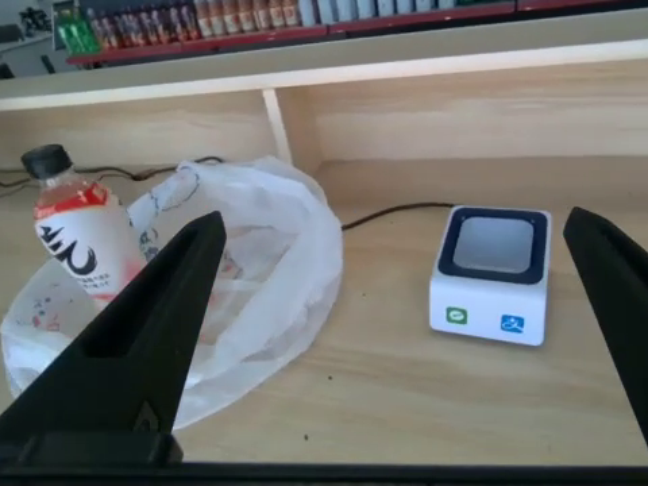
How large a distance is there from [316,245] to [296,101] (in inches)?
11.16

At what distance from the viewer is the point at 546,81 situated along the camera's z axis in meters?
0.498

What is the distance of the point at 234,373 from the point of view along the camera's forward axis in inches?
12.71

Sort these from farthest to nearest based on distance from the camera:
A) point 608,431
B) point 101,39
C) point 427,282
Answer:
point 101,39 > point 427,282 > point 608,431

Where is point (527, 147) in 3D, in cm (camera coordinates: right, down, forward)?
(27.2, -12.7, 56.4)

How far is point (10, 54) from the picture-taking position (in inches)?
142.43

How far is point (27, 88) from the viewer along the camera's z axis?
794 mm

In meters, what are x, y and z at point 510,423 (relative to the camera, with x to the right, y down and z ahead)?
(0.131, 0.126, 0.296)

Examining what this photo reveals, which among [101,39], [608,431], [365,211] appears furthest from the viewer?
[101,39]

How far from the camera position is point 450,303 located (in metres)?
0.336

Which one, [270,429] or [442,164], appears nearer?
[270,429]

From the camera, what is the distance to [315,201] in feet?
1.400

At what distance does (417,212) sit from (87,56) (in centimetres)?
228.7

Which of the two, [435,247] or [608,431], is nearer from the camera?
[608,431]

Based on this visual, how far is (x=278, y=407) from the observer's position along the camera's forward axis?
352 mm

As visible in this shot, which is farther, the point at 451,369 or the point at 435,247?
the point at 435,247

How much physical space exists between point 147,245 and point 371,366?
27.9 centimetres

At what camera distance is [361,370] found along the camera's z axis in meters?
0.360

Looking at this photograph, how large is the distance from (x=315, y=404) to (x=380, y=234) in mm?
217

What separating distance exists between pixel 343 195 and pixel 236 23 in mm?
1870

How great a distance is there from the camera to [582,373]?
1.019ft

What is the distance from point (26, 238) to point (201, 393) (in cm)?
51.5

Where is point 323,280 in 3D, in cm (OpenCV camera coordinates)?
(0.0, 3.2, 37.7)
